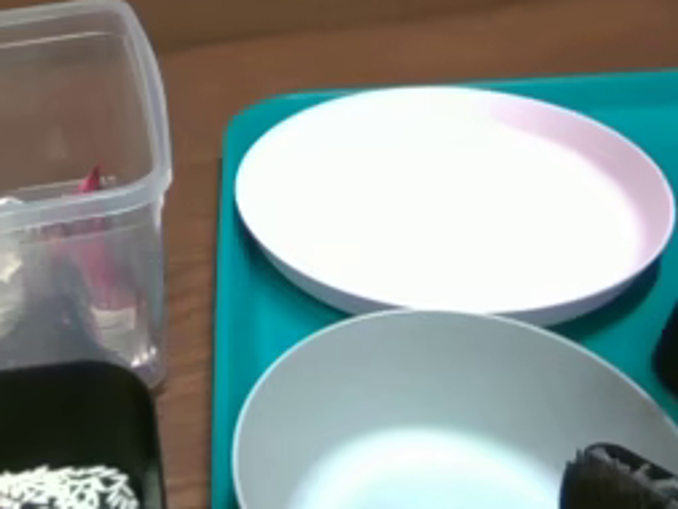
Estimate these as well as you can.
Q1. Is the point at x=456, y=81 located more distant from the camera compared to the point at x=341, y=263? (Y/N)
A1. Y.

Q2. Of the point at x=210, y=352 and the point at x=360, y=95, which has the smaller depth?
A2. point at x=210, y=352

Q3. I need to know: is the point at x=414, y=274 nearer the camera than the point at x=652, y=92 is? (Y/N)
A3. Y.

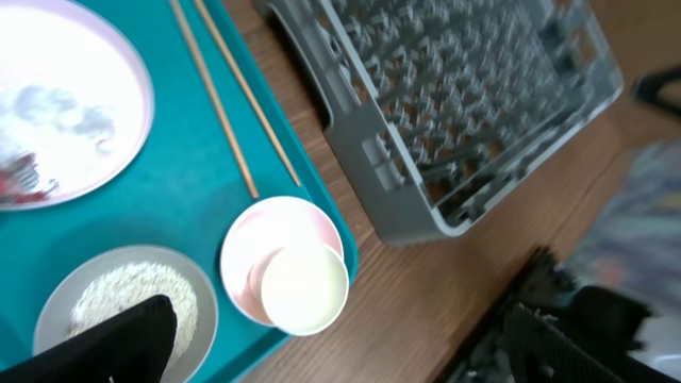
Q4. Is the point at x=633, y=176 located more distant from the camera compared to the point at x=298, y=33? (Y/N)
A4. Y.

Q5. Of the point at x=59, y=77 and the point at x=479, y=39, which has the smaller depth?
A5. point at x=59, y=77

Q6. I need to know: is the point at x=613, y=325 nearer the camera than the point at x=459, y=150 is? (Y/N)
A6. Y.

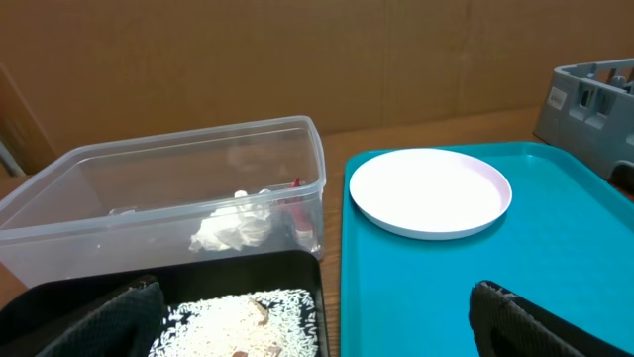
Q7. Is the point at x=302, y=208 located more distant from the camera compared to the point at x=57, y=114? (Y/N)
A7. N.

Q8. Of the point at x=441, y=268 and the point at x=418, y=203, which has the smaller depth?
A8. point at x=441, y=268

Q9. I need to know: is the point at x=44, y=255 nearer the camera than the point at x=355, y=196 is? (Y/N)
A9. Y.

